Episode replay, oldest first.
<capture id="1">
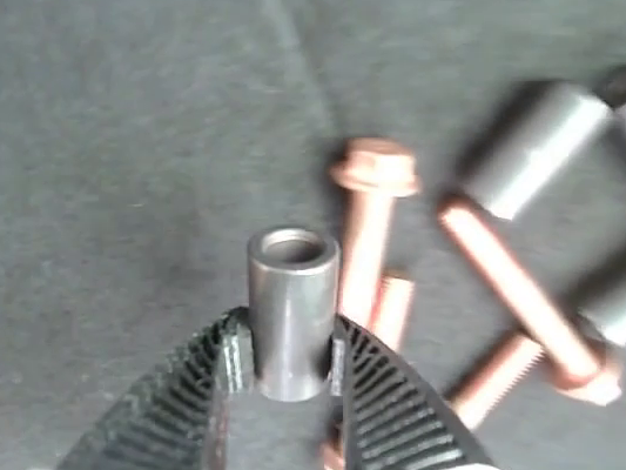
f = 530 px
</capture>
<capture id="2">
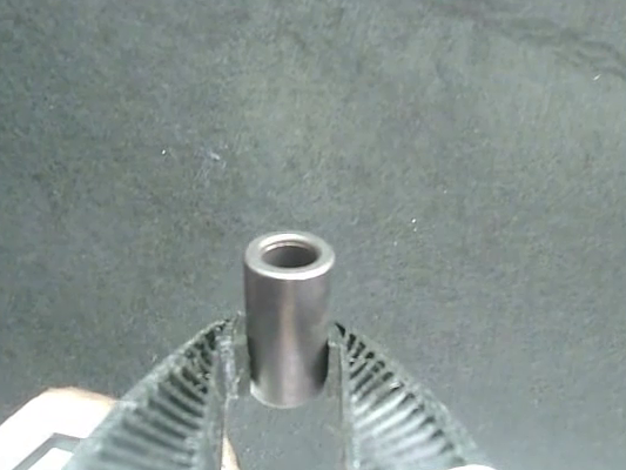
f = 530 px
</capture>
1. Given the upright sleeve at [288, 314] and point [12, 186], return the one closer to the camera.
The upright sleeve at [288, 314]
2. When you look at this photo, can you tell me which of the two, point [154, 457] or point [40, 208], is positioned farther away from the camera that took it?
Point [40, 208]
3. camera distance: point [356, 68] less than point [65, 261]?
Nope
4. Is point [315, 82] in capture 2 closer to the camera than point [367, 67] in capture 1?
Nope
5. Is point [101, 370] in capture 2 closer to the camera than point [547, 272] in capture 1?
Nope
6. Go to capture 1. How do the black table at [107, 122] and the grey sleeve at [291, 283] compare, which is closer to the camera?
The grey sleeve
